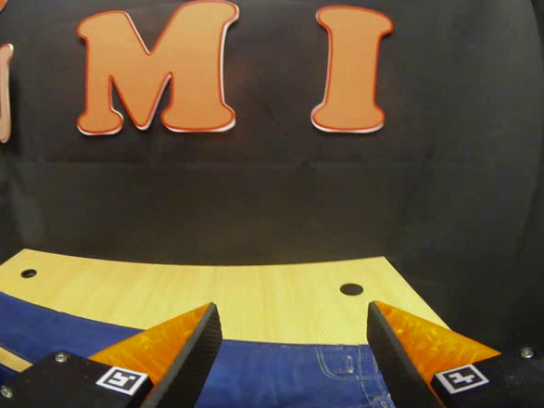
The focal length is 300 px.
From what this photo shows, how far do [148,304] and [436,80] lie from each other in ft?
2.673

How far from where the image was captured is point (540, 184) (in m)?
0.481

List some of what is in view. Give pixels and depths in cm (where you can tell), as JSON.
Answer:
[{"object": "wooden table", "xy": [213, 290], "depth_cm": 63.8}, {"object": "legs", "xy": [9, 313]}]

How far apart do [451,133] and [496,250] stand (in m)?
0.399

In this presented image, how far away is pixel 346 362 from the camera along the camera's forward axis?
1.310 ft

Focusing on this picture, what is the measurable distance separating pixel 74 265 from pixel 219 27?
0.735 meters

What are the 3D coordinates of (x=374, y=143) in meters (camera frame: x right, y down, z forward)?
(0.208, -0.137, 0.563)

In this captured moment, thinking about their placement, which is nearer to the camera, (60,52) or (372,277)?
(60,52)

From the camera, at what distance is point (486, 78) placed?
49.4cm

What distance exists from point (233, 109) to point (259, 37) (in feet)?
0.525

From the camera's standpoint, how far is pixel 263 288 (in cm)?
64.8

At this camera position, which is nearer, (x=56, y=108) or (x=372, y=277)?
(x=56, y=108)

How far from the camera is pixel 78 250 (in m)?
0.657

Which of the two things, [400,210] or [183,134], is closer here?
[183,134]

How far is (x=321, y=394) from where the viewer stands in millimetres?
334

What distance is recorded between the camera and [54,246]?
63.8 cm

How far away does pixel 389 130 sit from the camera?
0.551 m

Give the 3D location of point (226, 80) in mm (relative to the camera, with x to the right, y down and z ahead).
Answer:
(-85, -249, 486)
